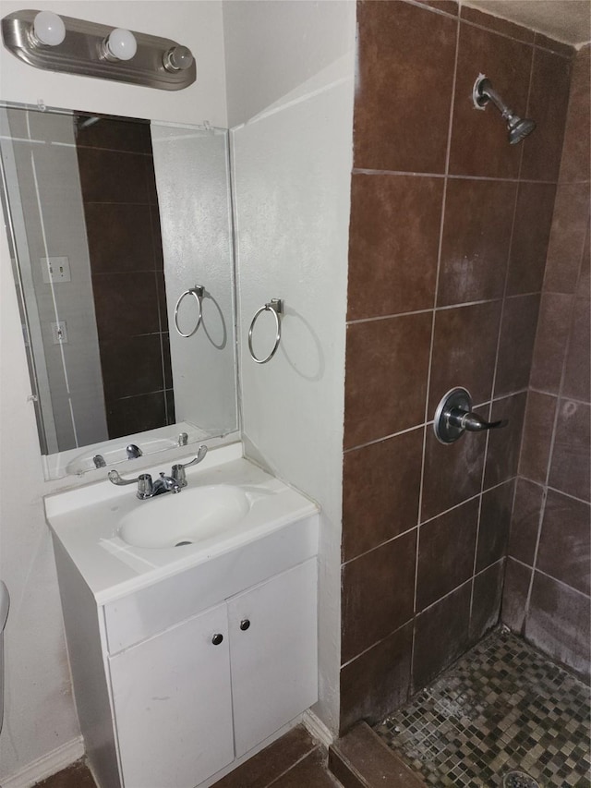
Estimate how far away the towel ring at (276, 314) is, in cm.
140.3
